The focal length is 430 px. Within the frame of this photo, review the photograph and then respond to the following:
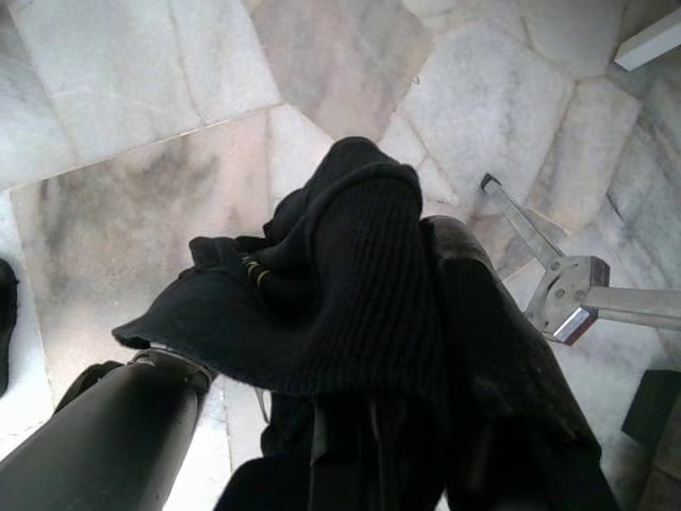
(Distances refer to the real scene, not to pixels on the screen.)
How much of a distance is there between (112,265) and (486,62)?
0.665 m

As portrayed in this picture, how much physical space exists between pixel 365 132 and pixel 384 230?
63.0 centimetres

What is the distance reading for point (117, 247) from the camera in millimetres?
603

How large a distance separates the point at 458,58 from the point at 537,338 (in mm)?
733

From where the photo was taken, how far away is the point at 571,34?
748 mm

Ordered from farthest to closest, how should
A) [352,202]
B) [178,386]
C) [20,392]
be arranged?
1. [20,392]
2. [178,386]
3. [352,202]

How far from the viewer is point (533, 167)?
2.407ft

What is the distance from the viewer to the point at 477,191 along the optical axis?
0.710m

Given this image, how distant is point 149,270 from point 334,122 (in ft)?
1.146

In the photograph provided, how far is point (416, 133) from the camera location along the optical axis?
0.686m

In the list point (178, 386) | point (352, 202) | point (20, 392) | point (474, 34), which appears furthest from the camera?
point (474, 34)

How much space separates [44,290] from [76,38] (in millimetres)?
351

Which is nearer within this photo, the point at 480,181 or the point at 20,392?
the point at 20,392

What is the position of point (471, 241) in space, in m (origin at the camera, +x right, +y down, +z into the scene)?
(0.023, -0.001, 0.074)

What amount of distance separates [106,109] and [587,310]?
0.640 meters

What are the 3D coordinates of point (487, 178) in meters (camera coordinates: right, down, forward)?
(0.247, -0.117, 0.715)

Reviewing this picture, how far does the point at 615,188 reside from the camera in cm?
77.4

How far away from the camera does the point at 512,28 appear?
0.721m

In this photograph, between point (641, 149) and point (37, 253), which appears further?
point (641, 149)

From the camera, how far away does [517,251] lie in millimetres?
728

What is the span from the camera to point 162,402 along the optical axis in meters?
0.239

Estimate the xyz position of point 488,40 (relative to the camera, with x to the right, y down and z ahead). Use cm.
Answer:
(24.9, -34.5, 71.2)

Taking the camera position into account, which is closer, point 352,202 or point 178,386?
point 352,202
